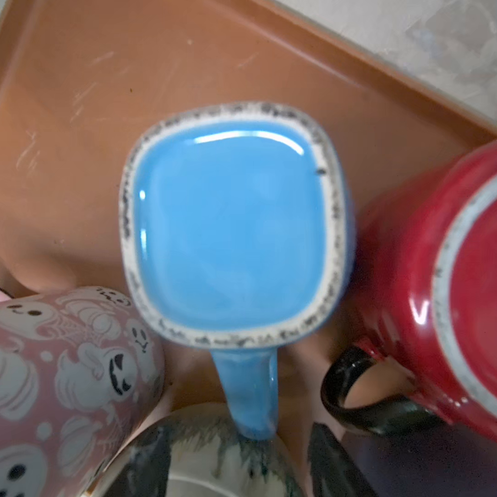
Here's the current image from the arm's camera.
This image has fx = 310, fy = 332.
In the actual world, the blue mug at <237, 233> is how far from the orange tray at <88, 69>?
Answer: roughly 17 centimetres
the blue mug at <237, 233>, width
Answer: roughly 5 centimetres
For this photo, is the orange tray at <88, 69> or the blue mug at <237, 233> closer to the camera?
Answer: the blue mug
